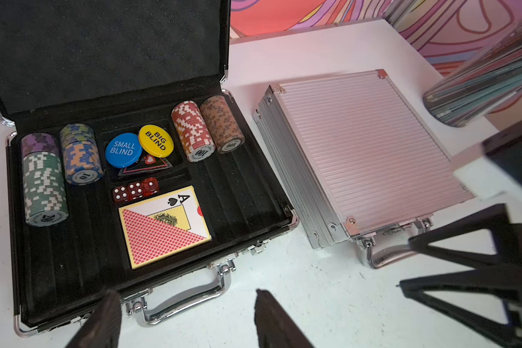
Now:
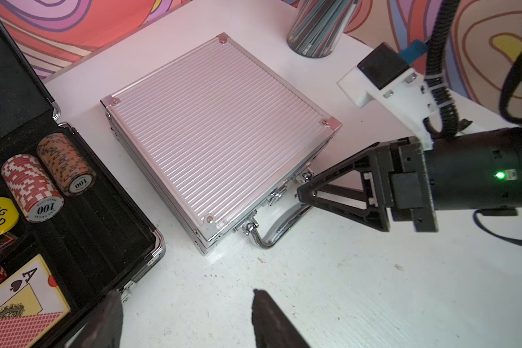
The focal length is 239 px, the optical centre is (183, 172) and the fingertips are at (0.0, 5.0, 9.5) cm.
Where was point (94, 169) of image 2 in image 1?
[245, 138]
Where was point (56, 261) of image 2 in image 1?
[199, 198]
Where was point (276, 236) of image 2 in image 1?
[379, 262]
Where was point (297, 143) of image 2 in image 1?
[436, 192]
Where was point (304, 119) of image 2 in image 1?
[445, 175]
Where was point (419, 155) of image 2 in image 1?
out of view
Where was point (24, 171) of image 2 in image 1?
[196, 116]
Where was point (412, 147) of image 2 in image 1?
out of view
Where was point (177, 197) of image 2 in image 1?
[326, 191]
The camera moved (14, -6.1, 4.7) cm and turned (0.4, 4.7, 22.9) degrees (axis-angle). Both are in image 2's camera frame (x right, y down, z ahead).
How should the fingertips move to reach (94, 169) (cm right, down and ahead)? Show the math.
Match in image 1: (245, 138)
Lens distortion: small
With the camera's turn undone = (245, 138) rotated by (-0.4, -4.7, -22.9) degrees = (208, 123)
Shift in x = 208 - 94 = 114 px
Pixels from centre = 208 - 183 = 25 px
Depth = (focal length * move right - pixels from centre * move ahead) / shift = (239 * 14 - 25 * 4.7) / 114 = (3346 - 117.5) / 114 = 3228.5 / 114 = 28.3 cm
Right of the camera = (x - centre x) * depth / focal length = (94 - 183) * 28.3 / 239 = -10.5 cm
Down from the camera = (y - centre y) * depth / focal length = (169 - 172) * 28.3 / 239 = -0.4 cm
From the fingertips = (right, down, depth) - fingertips = (-10.5, -0.4, 28.3) - (0.0, 5.0, 9.5) = (-10.5, -5.4, 18.8) cm
Is that point where the fingertips would close? no
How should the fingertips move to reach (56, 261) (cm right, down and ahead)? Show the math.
Match in image 1: (199, 198)
Lens distortion: small
With the camera's turn undone = (199, 198) rotated by (-0.4, -4.7, -22.9) degrees = (189, 195)
Shift in x = 189 - 56 = 133 px
Pixels from centre = 189 - 183 = 6 px
Depth = (focal length * move right - pixels from centre * move ahead) / shift = (239 * 14 - 6 * 4.7) / 133 = (3346 - 28.2) / 133 = 3317.8 / 133 = 24.9 cm
Right of the camera ~ -13.2 cm
Down from the camera ~ 8.8 cm
From the fingertips = (right, down, depth) - fingertips = (-13.2, 8.8, 24.9) - (0.0, 5.0, 9.5) = (-13.2, 3.8, 15.4) cm
Is that point where the fingertips would close? no
